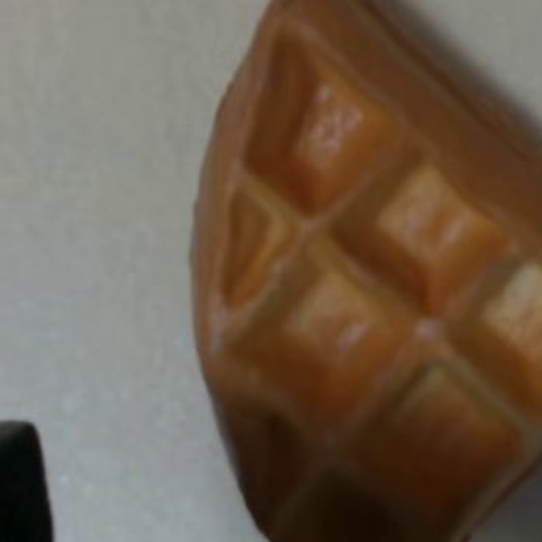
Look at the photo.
Q1. What distance is the waffle near [420, 303] from the robot's fingertips? Round it. Tell me briefly.
A1. The waffle near [420, 303] is located 3cm from the end effector's fingertips.

